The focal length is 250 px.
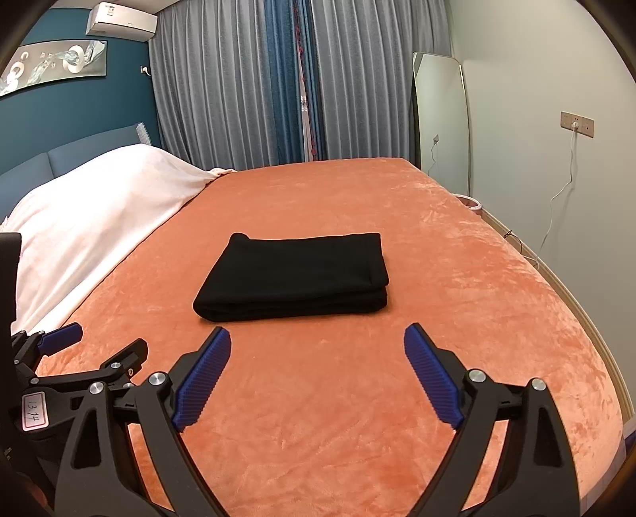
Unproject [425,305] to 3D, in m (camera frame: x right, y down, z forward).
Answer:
(0.174, 0.069, 0.360)

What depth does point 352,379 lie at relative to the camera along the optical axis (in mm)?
269

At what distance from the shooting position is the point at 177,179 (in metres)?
1.065

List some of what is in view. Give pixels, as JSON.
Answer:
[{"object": "tall mirror", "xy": [441, 119]}]

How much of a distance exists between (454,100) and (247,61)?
6.501 feet

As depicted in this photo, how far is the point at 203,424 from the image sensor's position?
0.221 meters

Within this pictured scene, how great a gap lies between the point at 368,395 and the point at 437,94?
119.31 inches

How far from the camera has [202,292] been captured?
39.1 centimetres

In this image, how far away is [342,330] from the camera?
0.342 meters

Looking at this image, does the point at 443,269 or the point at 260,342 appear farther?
the point at 443,269

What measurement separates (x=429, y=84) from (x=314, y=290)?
3.144m

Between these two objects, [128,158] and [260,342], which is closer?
[260,342]

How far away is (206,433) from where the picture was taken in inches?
8.33

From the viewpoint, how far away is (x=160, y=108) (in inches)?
66.18

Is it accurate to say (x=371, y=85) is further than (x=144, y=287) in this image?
Yes

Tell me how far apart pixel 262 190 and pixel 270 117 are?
117.2cm

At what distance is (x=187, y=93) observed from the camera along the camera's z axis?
5.375 ft

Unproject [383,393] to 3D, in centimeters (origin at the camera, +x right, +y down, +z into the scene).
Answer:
(7.8, 15.2, 24.7)
